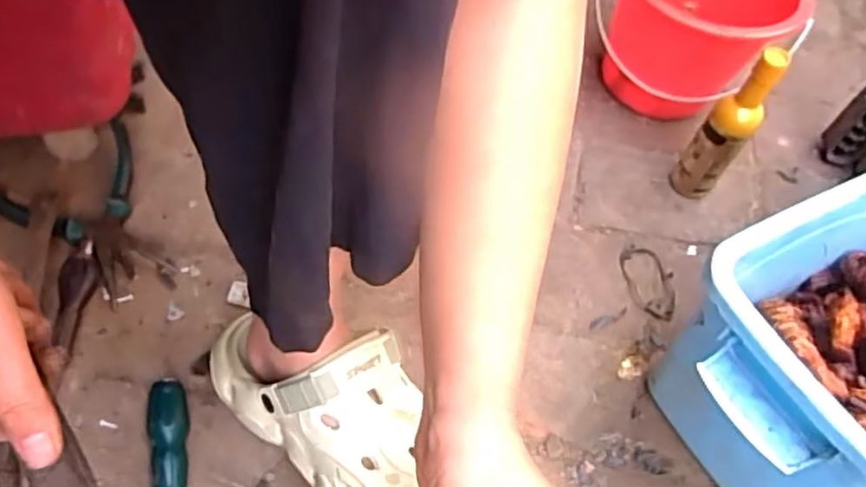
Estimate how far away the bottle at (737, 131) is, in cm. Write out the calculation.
Edges: (788, 51), (677, 194)
Actual span ~ 16.6 cm
Apparent span = sqrt((788 - 677)**2 + (194 - 51)**2) = 181 px
Focal length ~ 690 px
Depth = focal length * actual span / apparent span = 690 * 16.6 / 181 = 63.3 cm
